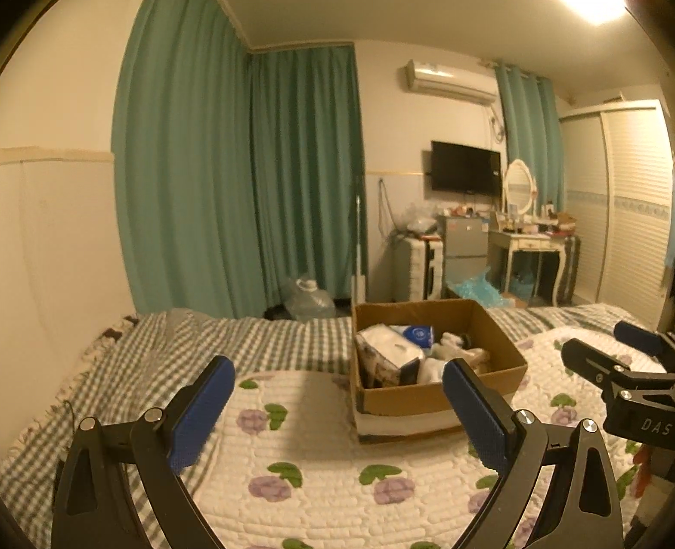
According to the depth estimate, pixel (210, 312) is 44.4 in from the camera.
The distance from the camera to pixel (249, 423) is 10.6 in.
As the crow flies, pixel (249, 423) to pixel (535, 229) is 97.4 in.
